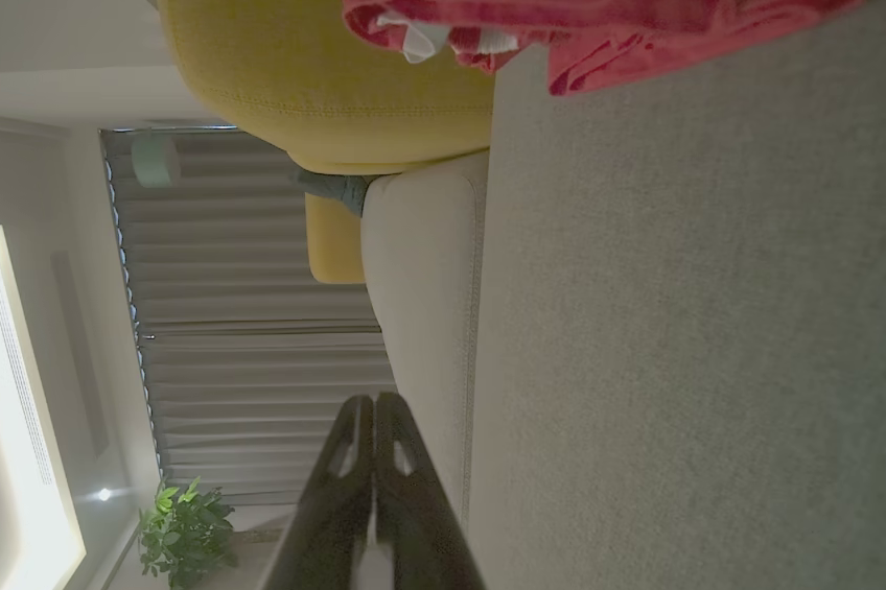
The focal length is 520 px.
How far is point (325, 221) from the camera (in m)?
2.80
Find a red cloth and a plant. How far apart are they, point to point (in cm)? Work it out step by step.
Red cloth: at (635, 13), depth ≈ 9.6 cm
Plant: at (185, 548), depth ≈ 352.8 cm
Gap in the image plane ≈ 185.4 cm
Depth gap = 352.8 - 9.6 = 343.2 cm
Straight-line distance = sqrt(gap in the image plane^2 + depth gap^2) = sqrt(185.4^2 + 343.2^2) = 390.1 cm
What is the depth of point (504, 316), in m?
0.34
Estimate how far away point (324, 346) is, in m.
4.00
